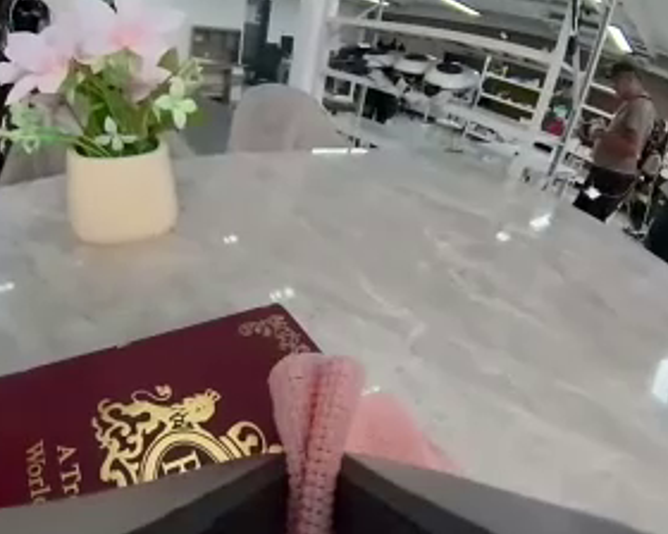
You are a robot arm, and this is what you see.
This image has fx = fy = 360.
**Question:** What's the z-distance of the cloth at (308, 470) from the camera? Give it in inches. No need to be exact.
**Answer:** 4

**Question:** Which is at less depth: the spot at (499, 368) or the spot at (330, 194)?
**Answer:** spot at (499, 368)

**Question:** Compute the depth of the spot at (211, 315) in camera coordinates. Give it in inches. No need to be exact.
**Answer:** 10

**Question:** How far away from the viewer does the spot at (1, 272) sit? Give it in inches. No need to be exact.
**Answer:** 9

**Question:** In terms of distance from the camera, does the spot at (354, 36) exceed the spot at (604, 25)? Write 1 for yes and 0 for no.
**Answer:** 1

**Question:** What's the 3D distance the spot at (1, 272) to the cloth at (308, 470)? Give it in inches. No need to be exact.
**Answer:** 12

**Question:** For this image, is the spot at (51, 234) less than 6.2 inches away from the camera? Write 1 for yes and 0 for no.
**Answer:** 0

